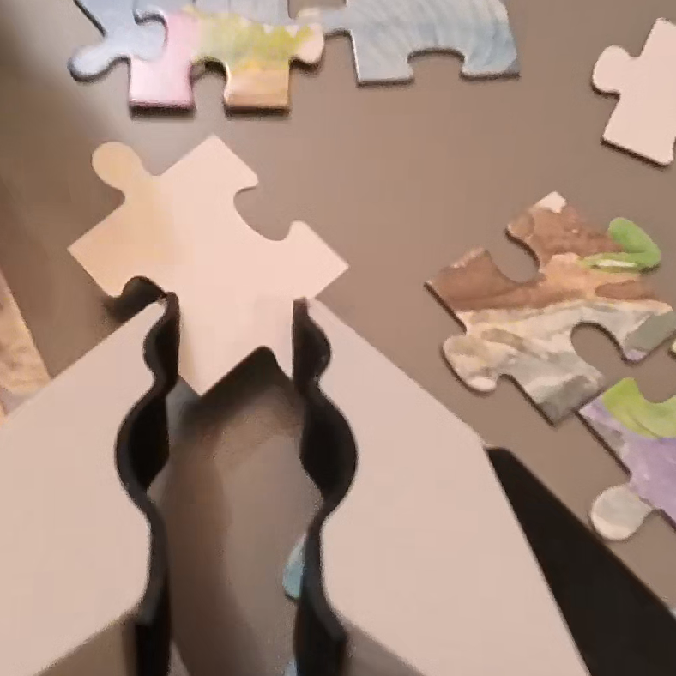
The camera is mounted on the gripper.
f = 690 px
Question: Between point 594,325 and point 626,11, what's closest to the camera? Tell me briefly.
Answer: Closer: point 594,325

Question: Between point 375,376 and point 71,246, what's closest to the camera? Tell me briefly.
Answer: Closer: point 375,376

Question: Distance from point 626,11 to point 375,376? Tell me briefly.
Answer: Close to 172 millimetres.

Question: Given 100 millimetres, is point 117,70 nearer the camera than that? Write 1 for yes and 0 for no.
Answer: 0

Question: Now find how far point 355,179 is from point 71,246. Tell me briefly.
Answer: Around 78 millimetres.

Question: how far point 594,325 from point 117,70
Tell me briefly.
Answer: ~147 millimetres

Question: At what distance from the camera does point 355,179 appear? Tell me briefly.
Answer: 192 millimetres, roughly.

